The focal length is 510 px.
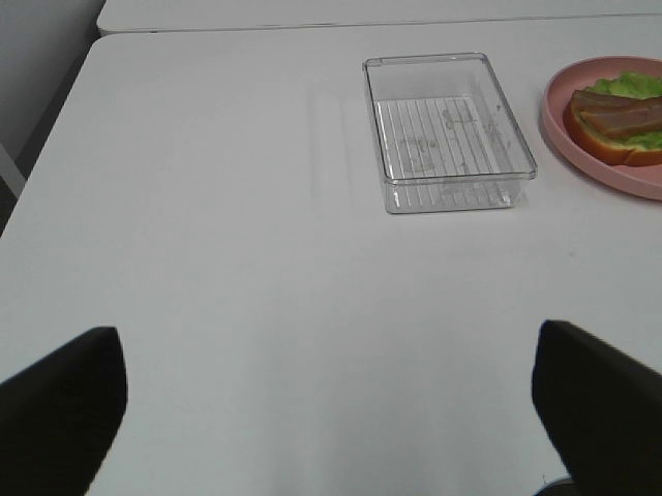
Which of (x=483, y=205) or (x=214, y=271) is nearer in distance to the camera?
(x=214, y=271)

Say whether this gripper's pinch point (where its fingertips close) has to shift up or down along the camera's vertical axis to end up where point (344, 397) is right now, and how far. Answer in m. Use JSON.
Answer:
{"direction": "down", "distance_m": 0.091}

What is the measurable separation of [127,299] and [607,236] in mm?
417

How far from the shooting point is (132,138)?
55.2cm

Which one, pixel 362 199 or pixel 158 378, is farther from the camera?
pixel 362 199

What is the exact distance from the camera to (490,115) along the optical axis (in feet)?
1.759

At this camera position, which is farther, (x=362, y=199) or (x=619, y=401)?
(x=362, y=199)

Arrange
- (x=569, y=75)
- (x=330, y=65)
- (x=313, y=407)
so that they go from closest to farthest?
1. (x=313, y=407)
2. (x=569, y=75)
3. (x=330, y=65)

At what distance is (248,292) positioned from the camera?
424mm

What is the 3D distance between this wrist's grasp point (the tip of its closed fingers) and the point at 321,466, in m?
0.249

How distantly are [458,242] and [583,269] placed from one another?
104 millimetres

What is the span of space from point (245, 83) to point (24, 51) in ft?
0.893

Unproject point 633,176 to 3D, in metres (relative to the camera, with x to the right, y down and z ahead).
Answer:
(0.295, -0.048, 0.500)

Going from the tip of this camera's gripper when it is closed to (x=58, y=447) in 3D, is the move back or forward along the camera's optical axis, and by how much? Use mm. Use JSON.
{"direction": "back", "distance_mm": 28}

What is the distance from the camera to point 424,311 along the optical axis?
0.409 meters

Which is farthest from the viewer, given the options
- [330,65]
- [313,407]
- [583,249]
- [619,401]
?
[330,65]

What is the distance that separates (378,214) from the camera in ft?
1.568

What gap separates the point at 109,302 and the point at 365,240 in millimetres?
222

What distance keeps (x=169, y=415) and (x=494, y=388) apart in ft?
0.759

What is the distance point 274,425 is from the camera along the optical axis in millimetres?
353

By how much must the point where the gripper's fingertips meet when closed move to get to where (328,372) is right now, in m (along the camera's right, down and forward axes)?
(0.000, 0.077, 0.257)

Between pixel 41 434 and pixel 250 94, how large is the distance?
549 millimetres

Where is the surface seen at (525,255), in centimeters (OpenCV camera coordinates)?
(17.1, 2.6, 44.5)

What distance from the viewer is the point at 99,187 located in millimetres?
506

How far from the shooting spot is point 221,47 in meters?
0.668

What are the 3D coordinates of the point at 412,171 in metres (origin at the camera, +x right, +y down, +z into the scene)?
(0.084, -0.055, 0.514)

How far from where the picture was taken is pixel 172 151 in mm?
538
